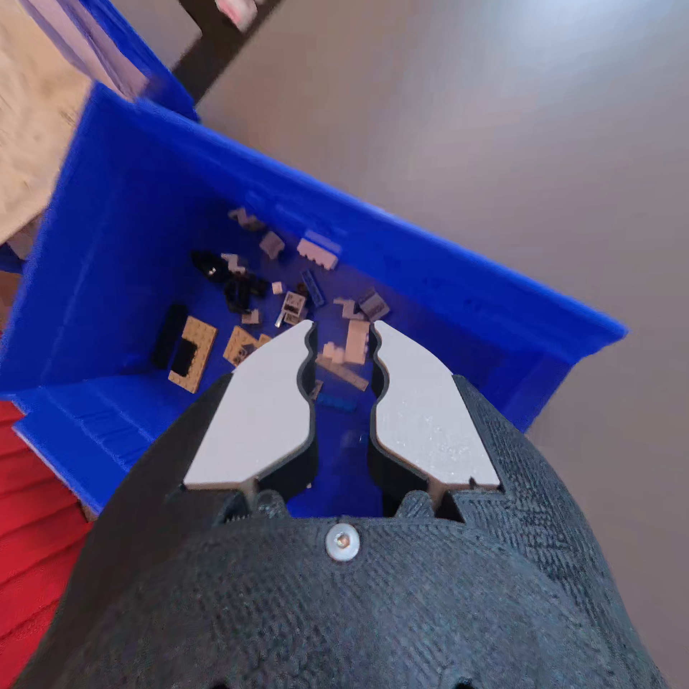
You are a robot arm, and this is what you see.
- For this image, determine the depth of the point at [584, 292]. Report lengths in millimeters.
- 183 millimeters.
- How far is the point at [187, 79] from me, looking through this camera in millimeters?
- 265 millimeters.
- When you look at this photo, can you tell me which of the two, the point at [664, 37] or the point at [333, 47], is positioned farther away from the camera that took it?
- The point at [333, 47].
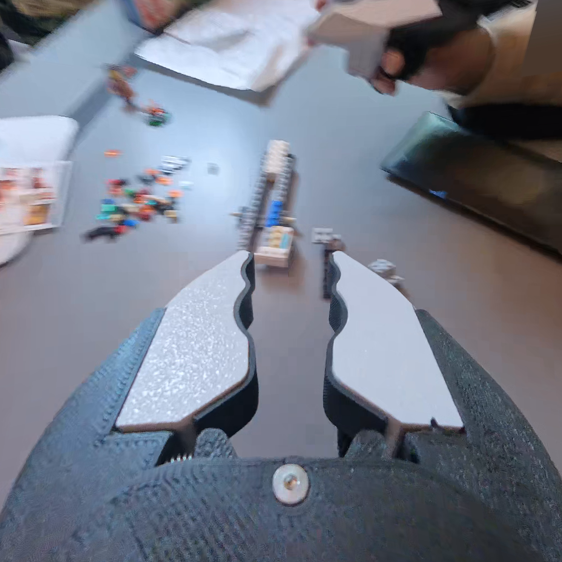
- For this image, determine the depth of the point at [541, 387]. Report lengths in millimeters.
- 221 millimeters.
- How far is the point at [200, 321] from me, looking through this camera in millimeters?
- 89 millimeters.
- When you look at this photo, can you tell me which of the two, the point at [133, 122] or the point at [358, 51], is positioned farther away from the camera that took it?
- The point at [133, 122].
